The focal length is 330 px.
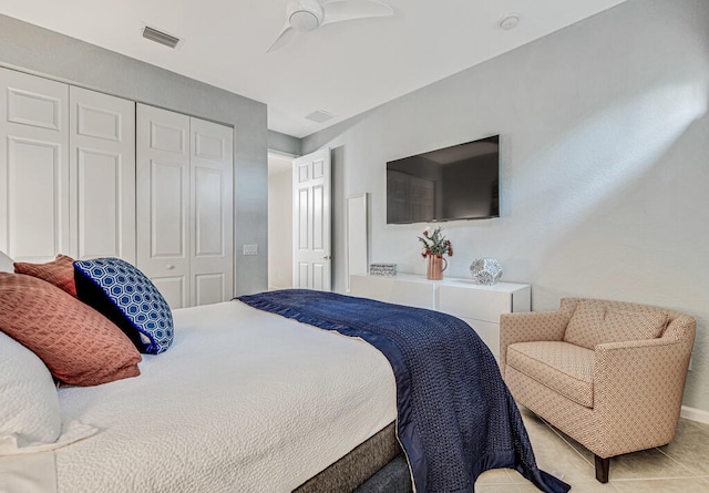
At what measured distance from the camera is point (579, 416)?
1.63 metres

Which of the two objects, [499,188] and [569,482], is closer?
[569,482]

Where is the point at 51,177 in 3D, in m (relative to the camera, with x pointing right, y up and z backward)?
(-2.44, 0.55, -2.64)

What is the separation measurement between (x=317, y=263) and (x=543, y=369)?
128 inches

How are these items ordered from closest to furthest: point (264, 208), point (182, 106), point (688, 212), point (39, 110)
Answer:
1. point (688, 212)
2. point (39, 110)
3. point (182, 106)
4. point (264, 208)

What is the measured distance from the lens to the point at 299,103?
394 centimetres

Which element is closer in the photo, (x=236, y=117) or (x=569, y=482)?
(x=569, y=482)

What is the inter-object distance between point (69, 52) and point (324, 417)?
3583 mm

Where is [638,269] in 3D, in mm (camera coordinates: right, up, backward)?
(1935, -158, -2229)

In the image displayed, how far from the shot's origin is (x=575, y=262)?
2.52m

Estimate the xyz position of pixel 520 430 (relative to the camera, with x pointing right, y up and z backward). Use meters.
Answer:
(0.74, -0.82, -1.46)

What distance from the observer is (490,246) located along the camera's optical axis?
9.96 ft

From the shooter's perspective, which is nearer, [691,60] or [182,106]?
[691,60]

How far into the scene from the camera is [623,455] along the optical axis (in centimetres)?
174

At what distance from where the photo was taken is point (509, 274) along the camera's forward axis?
2902 millimetres

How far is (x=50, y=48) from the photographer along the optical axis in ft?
8.65

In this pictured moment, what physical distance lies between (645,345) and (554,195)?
1.38 metres

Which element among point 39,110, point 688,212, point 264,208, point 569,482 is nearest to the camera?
point 569,482

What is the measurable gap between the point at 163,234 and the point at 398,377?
296 cm

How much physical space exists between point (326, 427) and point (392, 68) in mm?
3192

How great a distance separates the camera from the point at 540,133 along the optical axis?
2721 mm

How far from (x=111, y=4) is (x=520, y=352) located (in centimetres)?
366

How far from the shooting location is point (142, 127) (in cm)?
308
